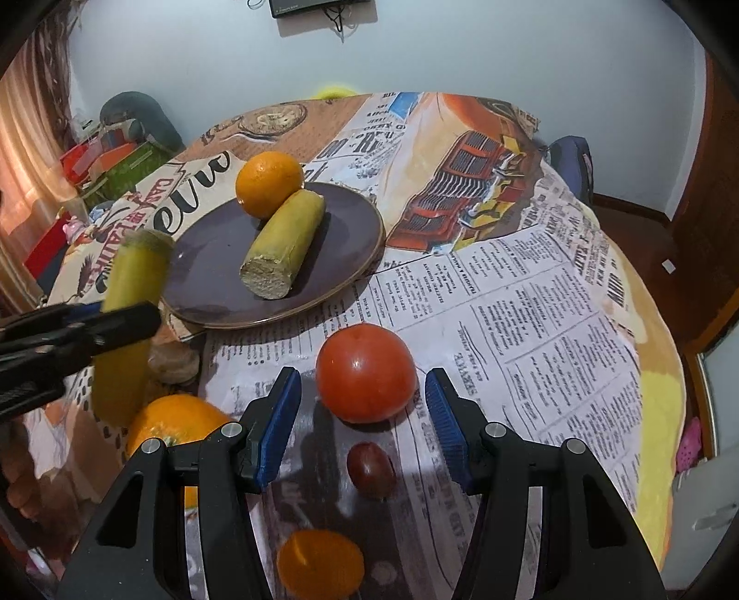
(1) in the frame, does the printed newspaper-style cloth located at (x=501, y=282) sit left or right of the dark purple plate located at (x=206, y=292)?
Solution: right
(2) Is the red tomato located at (x=365, y=371) more than 0.77 inches wide? Write 1 for yes and 0 for no.
Solution: 1
(3) Which way across the photo must the red tomato located at (x=365, y=371) be dragged so that it reaches the dark purple plate located at (x=206, y=292)? Answer right or left.
Solution: left
(4) what move in the camera's directions, left/right, up/down and forward/back, gets the orange located at (x=270, y=177) to where the dark purple plate located at (x=206, y=292) is?
Solution: left: 1.7 inches / down: 3.9 inches / back: 0.7 inches
(5) In the image, should the printed newspaper-style cloth located at (x=501, y=282) move up or down to reach the orange located at (x=270, y=177)?
Solution: up
(6) To bring the orange located at (x=270, y=177) over to the red tomato located at (x=365, y=371), does the robot need to move it down or up in the image?
Solution: down
